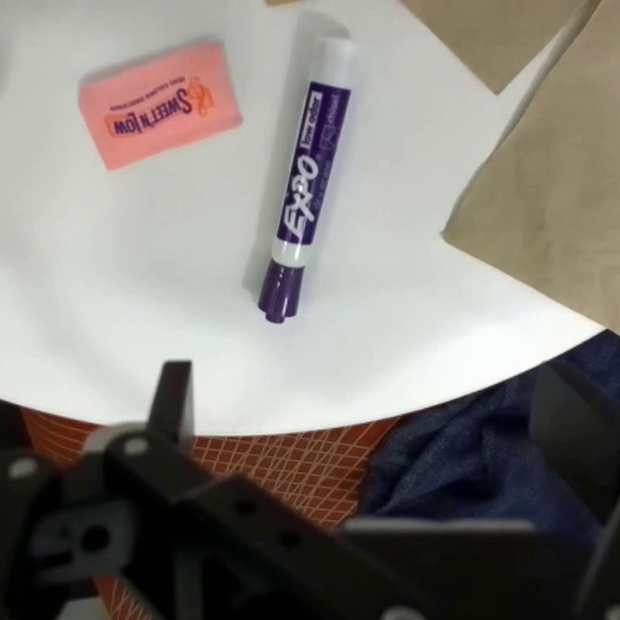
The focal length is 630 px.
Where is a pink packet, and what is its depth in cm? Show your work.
Position in the image: (163, 104)
Opposite edges: (89, 131), (229, 80)
Apparent size = √((229 - 89)² + (131 - 80)²) = 149 px
True size ≈ 6.2 cm
Distance = focal length × true size / apparent size = 630 × 6.2 / 149 = 26.2 cm
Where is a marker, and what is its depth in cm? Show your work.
Position in the image: (335, 50)
Opposite edges: (277, 323), (341, 38)
Apparent size = √((341 - 277)² + (323 - 38)²) = 292 px
True size ≈ 12.0 cm
Distance = focal length × true size / apparent size = 630 × 12.0 / 292 = 25.9 cm
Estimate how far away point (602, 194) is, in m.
0.280
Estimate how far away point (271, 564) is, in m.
0.080
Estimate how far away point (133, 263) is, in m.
0.288
